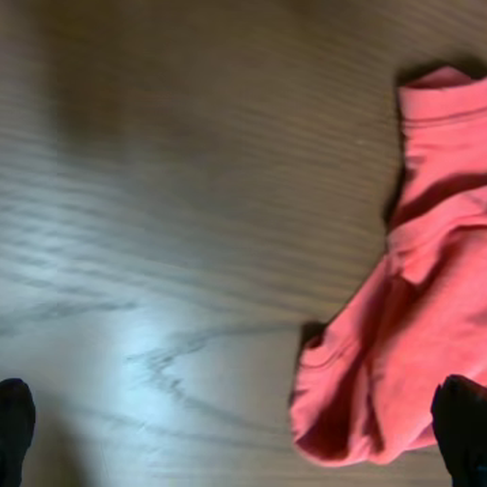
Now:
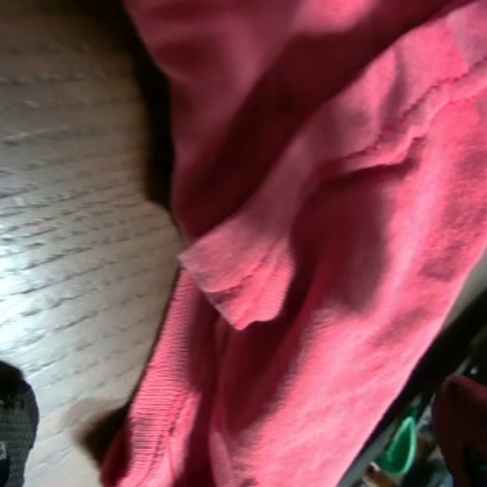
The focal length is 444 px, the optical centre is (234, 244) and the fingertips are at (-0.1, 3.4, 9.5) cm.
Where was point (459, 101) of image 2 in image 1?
out of view
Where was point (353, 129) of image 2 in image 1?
[474, 204]
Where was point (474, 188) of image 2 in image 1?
out of view
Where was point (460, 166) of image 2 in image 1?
out of view
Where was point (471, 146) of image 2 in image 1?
out of view
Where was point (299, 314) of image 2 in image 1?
[433, 283]
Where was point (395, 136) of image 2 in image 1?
out of view
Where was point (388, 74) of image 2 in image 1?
out of view
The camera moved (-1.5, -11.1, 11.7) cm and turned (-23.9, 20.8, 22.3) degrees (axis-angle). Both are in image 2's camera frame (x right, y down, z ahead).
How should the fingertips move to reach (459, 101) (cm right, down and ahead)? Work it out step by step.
In image 1: out of view, so can't triangulate
Depth ≈ 9.3 cm
Right of the camera = (x − centre x) × depth ÷ focal length = (459 − 234) × 9.3 ÷ 444 = 4.7 cm
Down from the camera = (y − centre y) × depth ÷ focal length = (101 − 244) × 9.3 ÷ 444 = -3.0 cm
From the fingertips = (right, down, depth) − fingertips = (4.7, -3.0, 9.3) − (-0.1, 3.4, 9.5) = (4.8, -6.4, -0.2) cm
Would the fingertips close on that exact spot? no
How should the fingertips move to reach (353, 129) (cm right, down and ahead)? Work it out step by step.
In image 1: (474, 204)
Lens distortion: small
With the camera's turn undone = (474, 204) rotated by (23.9, -20.8, -22.3) degrees = (247, -49)
Disparity in y = -49 − 129 = -178 px
Pixels from centre = -49 − 244 = -293 px
Depth = (focal length × move down − pixels from centre × move ahead) ÷ disparity = (444 × (-11.1) − (-293) × 11.7) ÷ (-178) = (-4928.4 − (-3428.1)) ÷ (-178) = -1500.3 ÷ (-178) = 8.4 cm
Right of the camera = (x − centre x) × depth ÷ focal length = (353 − 234) × 8.4 ÷ 444 = 2.3 cm
Down from the camera = (y − centre y) × depth ÷ focal length = (129 − 244) × 8.4 ÷ 444 = -2.2 cm
From the fingertips = (right, down, depth) − fingertips = (2.3, -2.2, 8.4) − (-0.1, 3.4, 9.5) = (2.4, -5.6, -1.1) cm
Would the fingertips close on that exact spot? no
